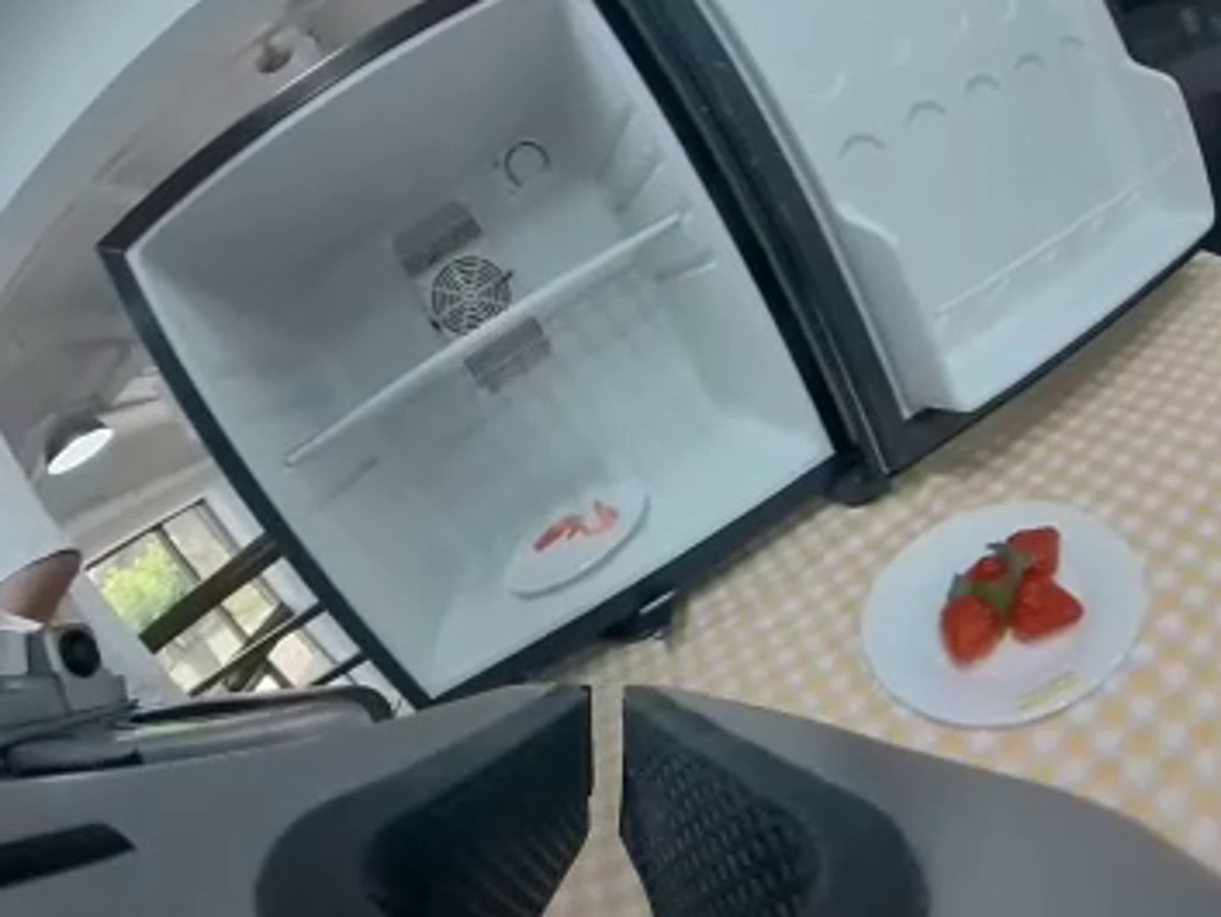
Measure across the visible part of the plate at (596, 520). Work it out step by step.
Real span ≈ 15.7 cm
Edge pixels: (508, 581), (646, 489)
Span in pixels = sqrt((646 - 508)^2 + (581 - 489)^2) = 166 px
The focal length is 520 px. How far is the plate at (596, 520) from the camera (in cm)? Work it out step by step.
Depth = focal length * real span / span in pixels = 520 * 15.7 / 166 = 49.2 cm
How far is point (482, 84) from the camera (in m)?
0.39
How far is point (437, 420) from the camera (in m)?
0.56
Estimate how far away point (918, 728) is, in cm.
22.0
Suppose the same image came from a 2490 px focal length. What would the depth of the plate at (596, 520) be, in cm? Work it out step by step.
Depth = focal length * real span / span in pixels = 2490 * 15.7 / 166 = 235.5 cm
